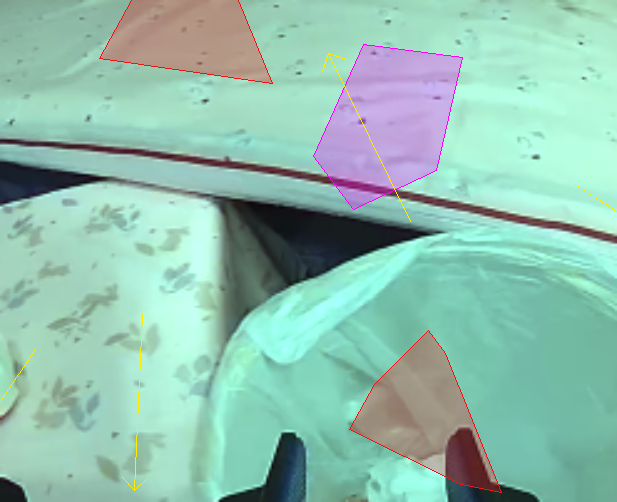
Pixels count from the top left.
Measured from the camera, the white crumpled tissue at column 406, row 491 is 390 mm away.
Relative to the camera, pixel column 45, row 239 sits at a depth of 383 mm.
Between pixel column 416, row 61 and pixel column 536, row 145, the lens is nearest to pixel column 536, row 145.
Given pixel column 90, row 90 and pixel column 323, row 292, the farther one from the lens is pixel column 90, row 90.
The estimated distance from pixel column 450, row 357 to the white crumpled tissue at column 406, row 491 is 120 mm.
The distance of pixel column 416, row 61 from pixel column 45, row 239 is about 334 mm.
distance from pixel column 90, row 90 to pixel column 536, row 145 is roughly 369 mm
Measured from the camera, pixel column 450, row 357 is 362 mm away.
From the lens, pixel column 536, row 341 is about 321 mm away.
